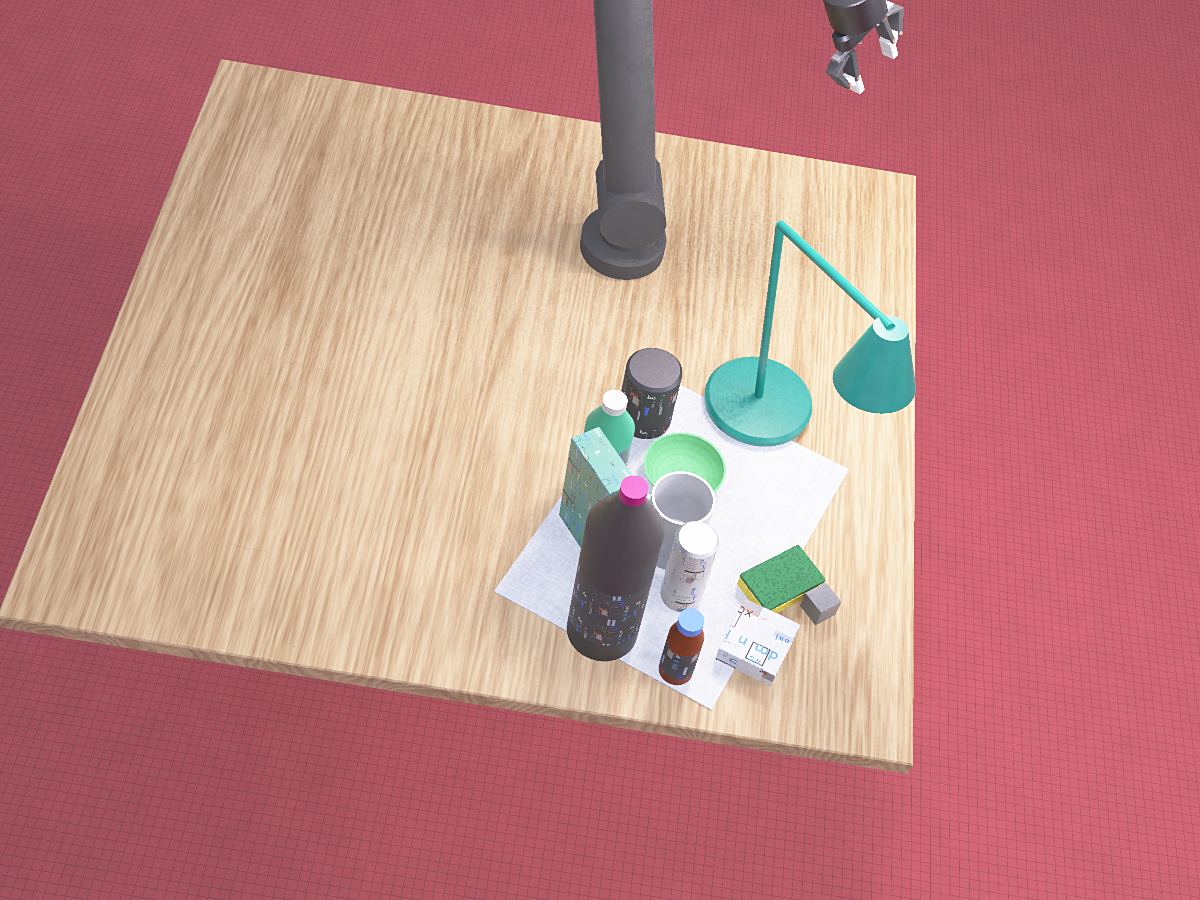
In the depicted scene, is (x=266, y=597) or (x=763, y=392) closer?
(x=266, y=597)

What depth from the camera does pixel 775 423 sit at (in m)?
2.126

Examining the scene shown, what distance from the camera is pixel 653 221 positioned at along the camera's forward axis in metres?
2.189

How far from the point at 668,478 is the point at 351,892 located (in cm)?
85.9

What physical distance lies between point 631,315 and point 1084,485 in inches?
44.58

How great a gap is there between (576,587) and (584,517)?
0.137 meters

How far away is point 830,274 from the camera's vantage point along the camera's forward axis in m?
1.862

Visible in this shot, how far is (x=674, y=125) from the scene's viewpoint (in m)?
3.378

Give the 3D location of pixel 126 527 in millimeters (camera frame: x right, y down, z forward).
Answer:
(-583, 95, 1947)

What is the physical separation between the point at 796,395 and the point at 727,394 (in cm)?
9.6

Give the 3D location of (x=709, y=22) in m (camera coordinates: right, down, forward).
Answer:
(0.248, -0.970, 3.589)

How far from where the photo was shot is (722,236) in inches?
92.33

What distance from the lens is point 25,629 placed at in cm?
187.5

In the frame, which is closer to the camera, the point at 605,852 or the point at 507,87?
the point at 605,852

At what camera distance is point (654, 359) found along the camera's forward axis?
2049 mm

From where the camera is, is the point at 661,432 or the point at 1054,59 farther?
the point at 1054,59

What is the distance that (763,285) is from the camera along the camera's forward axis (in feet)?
7.536

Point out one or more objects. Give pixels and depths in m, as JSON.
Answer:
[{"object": "box", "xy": [757, 642], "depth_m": 1.914}, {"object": "bowl", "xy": [685, 458], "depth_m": 2.092}]
